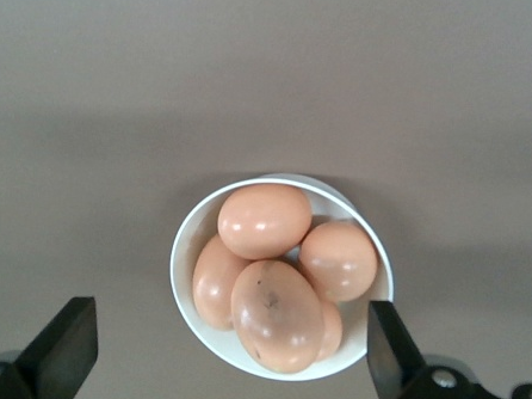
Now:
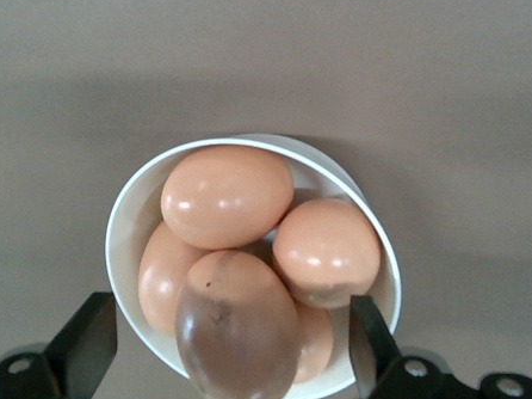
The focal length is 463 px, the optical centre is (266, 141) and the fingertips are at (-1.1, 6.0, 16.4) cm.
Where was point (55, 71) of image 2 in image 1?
[120, 122]
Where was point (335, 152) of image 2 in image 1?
[343, 187]
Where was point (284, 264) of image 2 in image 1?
[309, 269]
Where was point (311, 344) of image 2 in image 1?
[328, 330]
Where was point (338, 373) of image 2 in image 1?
[346, 354]
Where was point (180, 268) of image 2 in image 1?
[229, 274]
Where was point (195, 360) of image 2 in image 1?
[251, 337]
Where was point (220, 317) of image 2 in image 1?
[270, 303]
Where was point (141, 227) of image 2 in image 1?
[194, 245]
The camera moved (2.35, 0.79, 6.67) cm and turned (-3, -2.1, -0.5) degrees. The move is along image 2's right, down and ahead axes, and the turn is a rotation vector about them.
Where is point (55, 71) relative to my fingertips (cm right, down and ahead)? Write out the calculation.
Same point in image 1: (120, 122)
Lens distortion: small
With the camera's turn undone = (120, 122) rotated by (3, 2.1, 0.5) degrees = (138, 97)
Parallax in x = 138 - 55 = 83 px
Pixels from centre = 138 - 266 = -128 px
Depth = (focal length * move right - pixels from centre * move ahead) / parallax = (463 * 2.35 - (-128) * 6.67) / 83 = (1088.05 - (-853.76)) / 83 = 1941.81 / 83 = 23.4 cm
Right of the camera = (x - centre x) * depth / focal length = (55 - 266) * 23.4 / 463 = -10.7 cm
Down from the camera = (y - centre y) * depth / focal length = (71 - 141) * 23.4 / 463 = -3.5 cm
Offset = (right, down, depth) - fingertips = (-10.7, -3.5, 23.4) - (-1.1, 6.0, 16.4) = (-9.6, -9.5, 7.0) cm
If I closed now, would that point be between the fingertips? no
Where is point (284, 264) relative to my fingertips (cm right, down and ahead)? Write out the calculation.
Same point in image 1: (309, 269)
Lens distortion: small
With the camera's turn undone = (309, 269) rotated by (3, 2.1, 0.5) degrees = (325, 244)
Parallax in x = 325 - 284 = 41 px
Pixels from centre = 325 - 266 = 59 px
Depth = (focal length * move right - pixels from centre * move ahead) / parallax = (463 * 2.35 - 59 * 6.67) / 41 = (1088.05 - 393.53) / 41 = 694.52 / 41 = 16.9 cm
Right of the camera = (x - centre x) * depth / focal length = (284 - 266) * 16.9 / 463 = 0.7 cm
Down from the camera = (y - centre y) * depth / focal length = (264 - 141) * 16.9 / 463 = 4.5 cm
Offset = (right, down, depth) - fingertips = (0.7, 4.5, 16.9) - (-1.1, 6.0, 16.4) = (1.8, -1.5, 0.5) cm
If I closed now, would that point be between the fingertips? maybe
